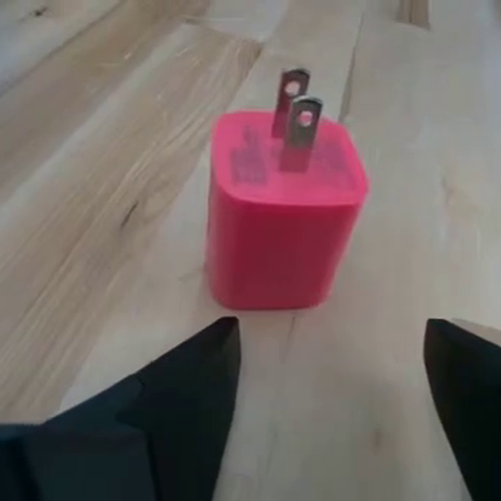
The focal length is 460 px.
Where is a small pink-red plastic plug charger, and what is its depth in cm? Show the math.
Pixel: (285, 214)
Opposite edges: (210, 186), (368, 193)
Apparent span = sqrt((368 - 210)**2 + (193 - 186)**2) = 158 px
True span ~ 3.3 cm
Distance = focal length * true span / apparent span = 460 * 3.3 / 158 = 9.6 cm
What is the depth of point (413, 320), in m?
0.127
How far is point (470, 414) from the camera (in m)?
0.085
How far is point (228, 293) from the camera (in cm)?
11.4
